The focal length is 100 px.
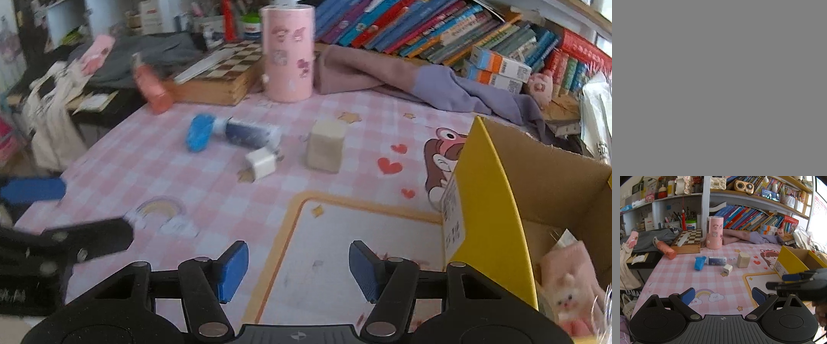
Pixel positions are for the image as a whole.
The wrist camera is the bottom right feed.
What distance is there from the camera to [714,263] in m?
0.372

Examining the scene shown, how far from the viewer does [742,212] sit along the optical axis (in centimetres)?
62.4

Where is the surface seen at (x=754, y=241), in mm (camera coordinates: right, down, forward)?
(193, -150, 593)

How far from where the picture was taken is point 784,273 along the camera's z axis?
324mm

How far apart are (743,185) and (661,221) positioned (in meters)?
0.692

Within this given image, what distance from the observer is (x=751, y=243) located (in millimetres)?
599

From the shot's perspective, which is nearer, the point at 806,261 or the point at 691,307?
the point at 691,307

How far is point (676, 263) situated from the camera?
372 millimetres

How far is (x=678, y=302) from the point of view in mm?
76

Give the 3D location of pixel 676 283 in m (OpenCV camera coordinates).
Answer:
(-0.155, 0.061, 0.286)

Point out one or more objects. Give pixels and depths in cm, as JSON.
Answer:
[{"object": "crumpled blue packet", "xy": [699, 263], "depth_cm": 34.1}, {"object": "pale wooden block", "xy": [743, 260], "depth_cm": 36.3}, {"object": "dark blue tube", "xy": [717, 260], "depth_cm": 36.8}, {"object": "small white charger", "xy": [727, 269], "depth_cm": 33.1}, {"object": "yellow cardboard box", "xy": [789, 262], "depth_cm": 29.5}, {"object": "tall pink canister", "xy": [714, 233], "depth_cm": 43.8}]

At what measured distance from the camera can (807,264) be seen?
387mm

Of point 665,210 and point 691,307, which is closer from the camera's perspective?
point 691,307

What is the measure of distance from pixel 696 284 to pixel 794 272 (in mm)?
334

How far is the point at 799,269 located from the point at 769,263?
0.615 feet

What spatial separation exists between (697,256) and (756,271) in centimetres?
26.4

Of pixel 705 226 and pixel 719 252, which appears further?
pixel 705 226

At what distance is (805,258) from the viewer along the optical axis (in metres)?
0.389
